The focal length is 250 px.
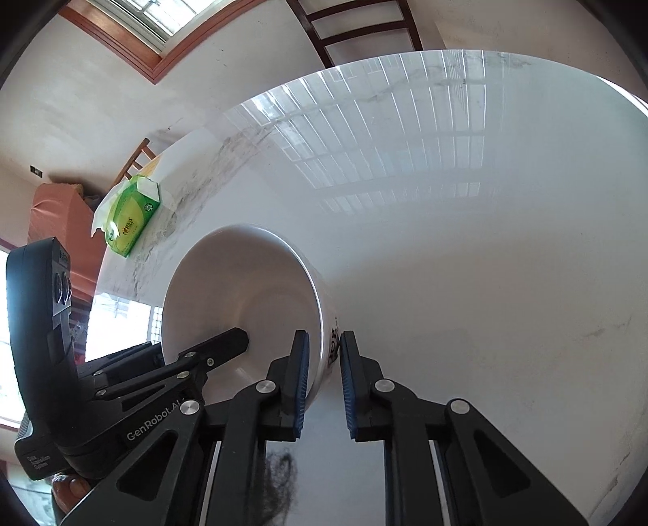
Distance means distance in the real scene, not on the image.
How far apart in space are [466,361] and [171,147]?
2.157 feet

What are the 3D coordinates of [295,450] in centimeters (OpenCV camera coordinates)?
(-1.9, 12.2, 14.2)

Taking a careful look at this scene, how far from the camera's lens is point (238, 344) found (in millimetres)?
162

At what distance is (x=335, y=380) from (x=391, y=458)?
0.099 m

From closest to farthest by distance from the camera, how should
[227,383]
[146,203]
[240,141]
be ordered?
[227,383] < [240,141] < [146,203]

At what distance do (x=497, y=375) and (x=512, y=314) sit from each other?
3.6cm

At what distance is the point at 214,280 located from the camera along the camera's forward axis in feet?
0.519

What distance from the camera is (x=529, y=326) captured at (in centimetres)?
10.5

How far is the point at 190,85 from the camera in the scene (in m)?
0.725

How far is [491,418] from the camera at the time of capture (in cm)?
10.0

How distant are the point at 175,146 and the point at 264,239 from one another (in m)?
0.512

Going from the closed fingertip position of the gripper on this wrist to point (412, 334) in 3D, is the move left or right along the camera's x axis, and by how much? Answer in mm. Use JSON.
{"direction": "right", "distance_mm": 51}

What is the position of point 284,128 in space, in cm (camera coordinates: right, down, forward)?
(-4.7, -17.6, 25.9)

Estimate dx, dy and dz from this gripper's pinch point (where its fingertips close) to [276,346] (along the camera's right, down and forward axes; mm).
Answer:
(-34, 14, 40)

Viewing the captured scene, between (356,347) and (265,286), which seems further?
(265,286)

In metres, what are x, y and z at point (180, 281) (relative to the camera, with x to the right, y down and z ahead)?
(-0.094, 0.004, 0.145)

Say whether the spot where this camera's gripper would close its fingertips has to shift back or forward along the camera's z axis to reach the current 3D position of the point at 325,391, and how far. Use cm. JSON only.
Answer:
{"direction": "forward", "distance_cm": 1.9}

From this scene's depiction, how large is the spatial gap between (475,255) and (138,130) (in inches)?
62.28

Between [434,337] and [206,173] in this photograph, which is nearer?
[434,337]

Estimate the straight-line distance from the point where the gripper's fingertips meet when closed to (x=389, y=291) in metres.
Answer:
0.052

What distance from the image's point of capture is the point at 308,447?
14.0cm

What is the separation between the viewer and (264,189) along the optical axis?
0.766 feet

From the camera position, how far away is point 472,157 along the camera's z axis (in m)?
0.150

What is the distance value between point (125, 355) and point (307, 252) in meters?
0.161

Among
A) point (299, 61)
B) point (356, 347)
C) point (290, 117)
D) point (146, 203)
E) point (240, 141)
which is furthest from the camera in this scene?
point (299, 61)

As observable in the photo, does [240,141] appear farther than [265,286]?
Yes

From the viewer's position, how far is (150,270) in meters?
0.301
